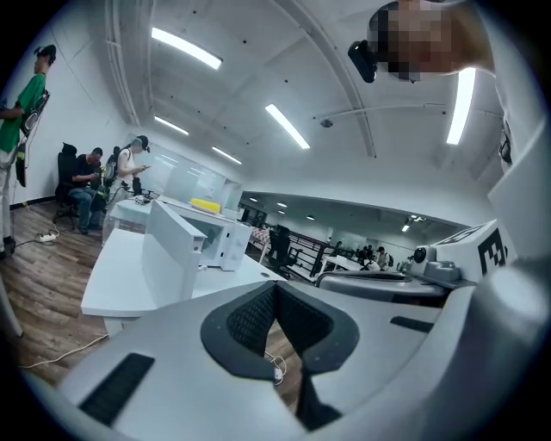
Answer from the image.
The scene depth at the spot at pixel 250,150 is 17 feet.
From where the picture was taken, the spot at pixel 322,214 is about 17 feet away.
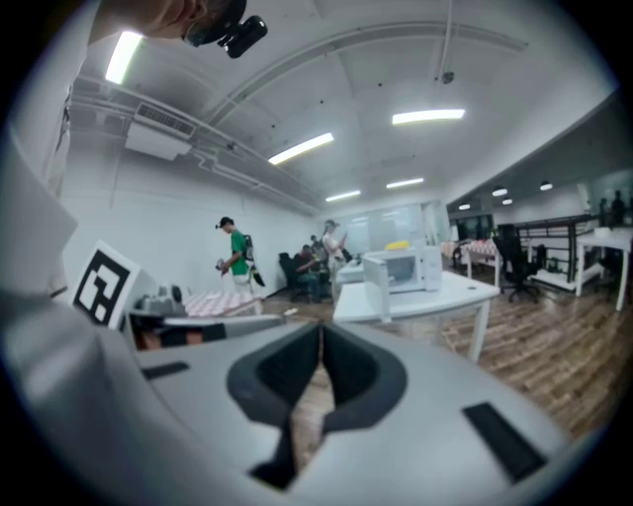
The scene depth at the microwave located at 404,266 is 3 feet.
From where the picture was taken, the spot at pixel 199,236 is about 8 feet away.
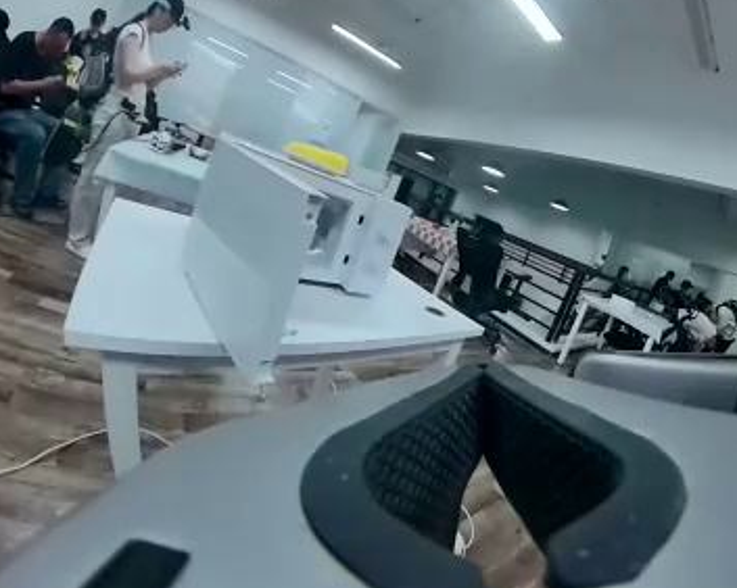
The scene depth at the spot at pixel 671,88 is 5 feet.
From where the picture was taken, the spot at pixel 264,53 is about 14 feet away.
